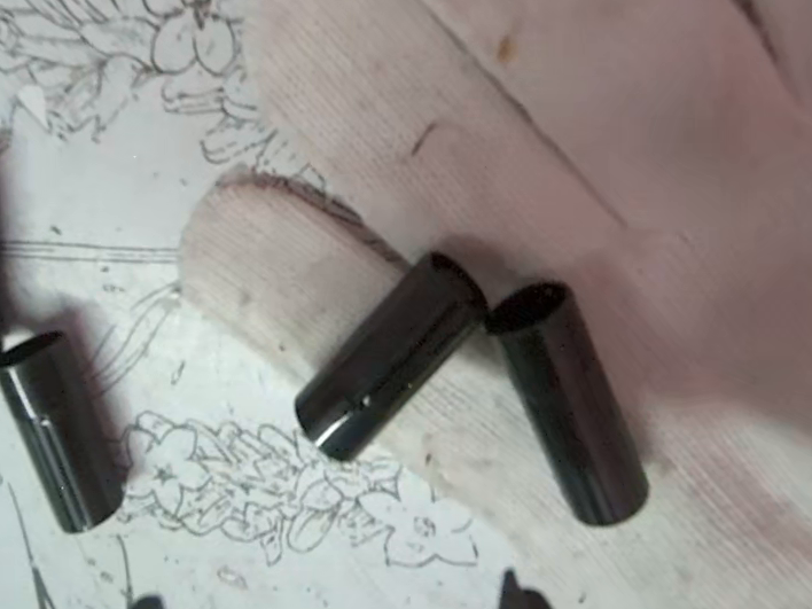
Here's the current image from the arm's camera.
For a narrow frame that holds only half the photo, left or right, which half should go in so the black pen cap located at column 44, row 373 is included?
(A) left
(B) right
Answer: A
If I put my fingers on the right side of the short glossy black cap located at column 426, row 315, from the camera's view, are they between the short glossy black cap located at column 426, row 315 and the black pen cap located at column 44, row 373?
(A) yes
(B) no
Answer: B
